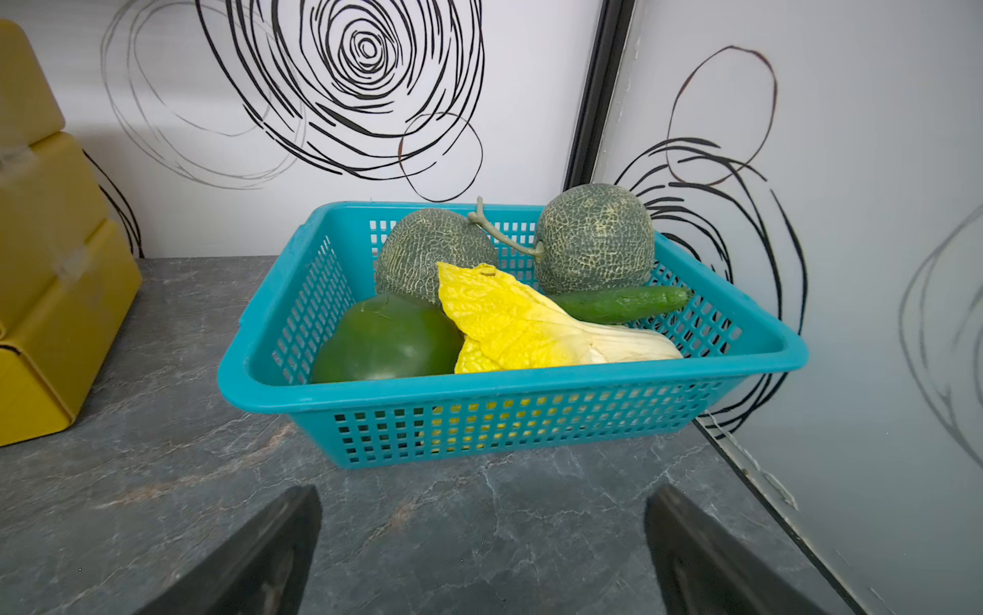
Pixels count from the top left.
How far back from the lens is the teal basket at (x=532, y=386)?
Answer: 17.5 cm
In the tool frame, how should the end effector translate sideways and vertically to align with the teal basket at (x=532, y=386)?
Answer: 2.5 cm to the right, then 2.4 cm down
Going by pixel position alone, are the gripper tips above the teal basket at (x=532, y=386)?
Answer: no
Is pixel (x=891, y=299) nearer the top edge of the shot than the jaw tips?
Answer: yes
